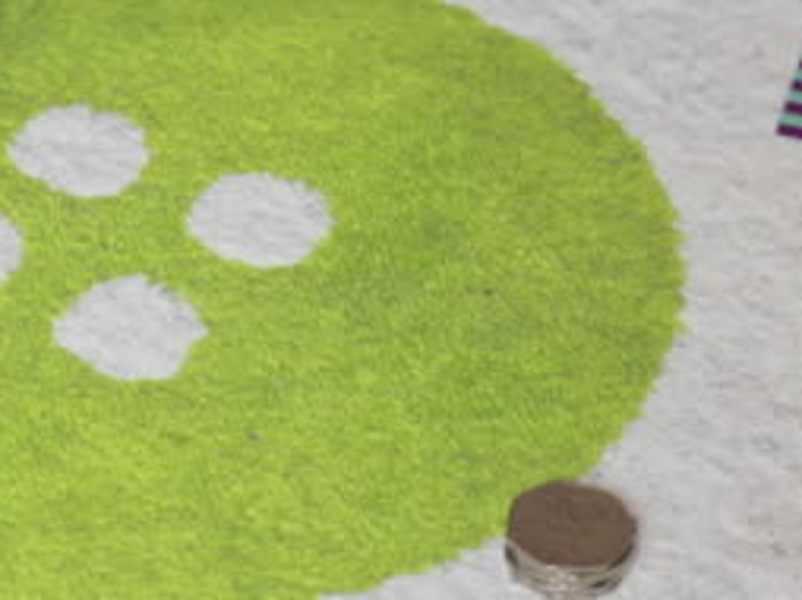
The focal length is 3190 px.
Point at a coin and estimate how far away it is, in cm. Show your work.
Pixel: (573, 525)
Edge pixels: (509, 516), (636, 535)
Size in pixels = sqrt((636 - 509)^2 + (535 - 516)^2) = 128 px
Physical size: about 2.8 cm
Depth = focal length * physical size / size in pixels = 3190 * 2.8 / 128 = 69.8 cm
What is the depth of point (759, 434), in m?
0.726
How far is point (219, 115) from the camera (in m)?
0.815
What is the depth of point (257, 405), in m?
0.729
